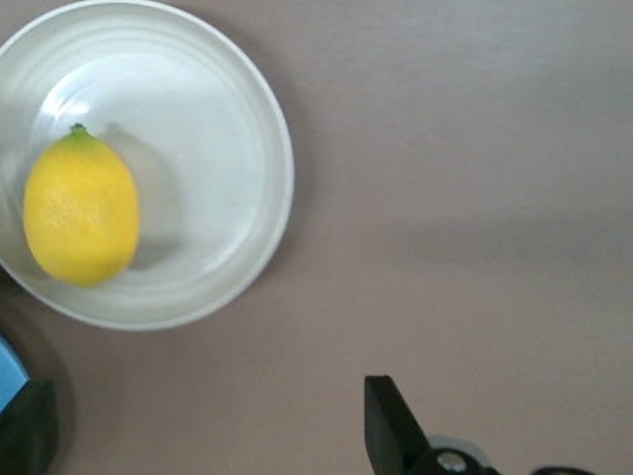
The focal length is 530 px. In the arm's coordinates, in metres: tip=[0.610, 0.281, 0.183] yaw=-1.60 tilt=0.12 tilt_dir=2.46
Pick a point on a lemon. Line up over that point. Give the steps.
Lemon: at (82, 208)
Spot straight below the gripper: (245, 236)
Error right in the image ≈ -0.081 m
Error up in the image ≈ 0.029 m
Image right, in the arm's axes = (cos(yaw), sin(yaw)) = (cos(-1.60), sin(-1.60)) = (-0.029, -1.000)
Image up, in the arm's axes = (-sin(yaw), cos(yaw)) = (1.000, -0.029)
Move = error right × image right + error up × image up = -0.081 × (-0.029, -1.000) + 0.029 × (1.000, -0.029) = (0.031, 0.080) m
New position = tip + move = (0.610, 0.281) + (0.031, 0.080) = (0.641, 0.361) m
Distance to move = √(0.031² + 0.080²) = 0.086 m
Already lined up (within 0.02 m)? 0.086 ≥ 0.02, so no
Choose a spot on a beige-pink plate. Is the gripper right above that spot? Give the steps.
Beige-pink plate: at (202, 125)
Spot straight below the gripper: (245, 236)
Error right in the image ≈ -0.026 m
Error up in the image ≈ 0.065 m
Image right, in the arm's axes = (cos(yaw), sin(yaw)) = (cos(-1.60), sin(-1.60)) = (-0.029, -1.000)
Image up, in the arm's axes = (-sin(yaw), cos(yaw)) = (1.000, -0.029)
Move = error right × image right + error up × image up = -0.026 × (-0.029, -1.000) + 0.065 × (1.000, -0.029) = (0.066, 0.024) m
New position = tip + move = (0.610, 0.281) + (0.066, 0.024) = (0.676, 0.305) m
Distance to move = √(0.066² + 0.024²) = 0.070 m
Lined up (within 0.02 m)? 0.070 ≥ 0.02, so no
